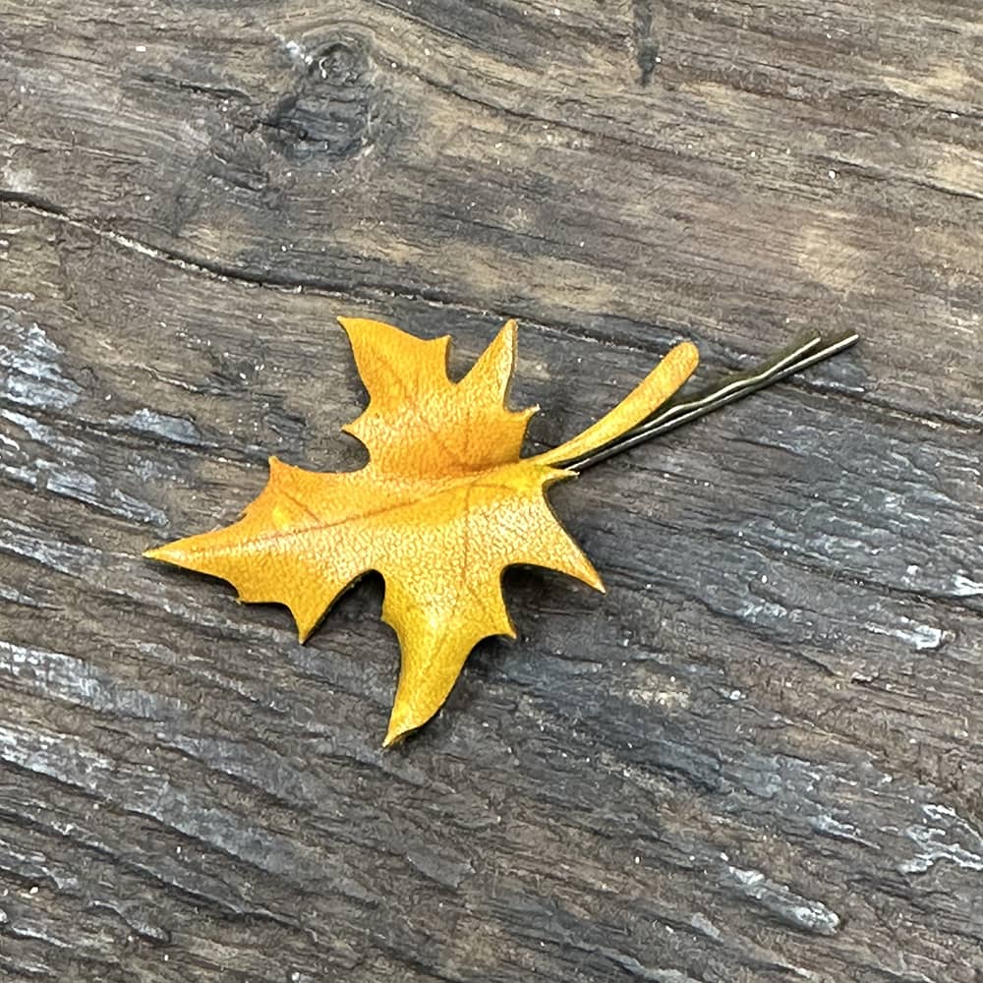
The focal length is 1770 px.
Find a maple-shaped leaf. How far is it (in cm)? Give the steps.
Pixel: (421, 507)
Endpoints: (240, 598), (692, 346)
Size in pixels = √((692 − 240)² + (598 − 346)²) = 518 px
True size ≈ 5.5 cm
Distance = focal length × true size ÷ size in pixels = 1770 × 5.5 ÷ 518 = 18.8 cm
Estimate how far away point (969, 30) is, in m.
0.202
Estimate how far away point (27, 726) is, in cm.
19.1
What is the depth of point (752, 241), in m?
0.199
